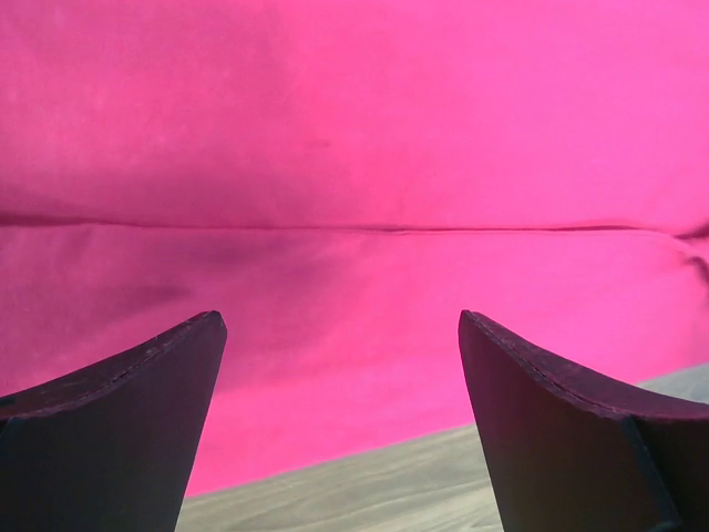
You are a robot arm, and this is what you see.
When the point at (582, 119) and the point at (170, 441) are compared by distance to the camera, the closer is the point at (170, 441).
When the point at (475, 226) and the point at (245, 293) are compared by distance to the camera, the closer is the point at (245, 293).
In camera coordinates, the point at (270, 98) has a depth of 0.16 meters.
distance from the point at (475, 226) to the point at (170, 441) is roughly 0.16 meters
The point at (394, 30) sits 0.17 meters from the camera.
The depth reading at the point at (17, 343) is 0.16 meters.
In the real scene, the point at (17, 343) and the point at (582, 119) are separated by 0.26 meters, point to point.
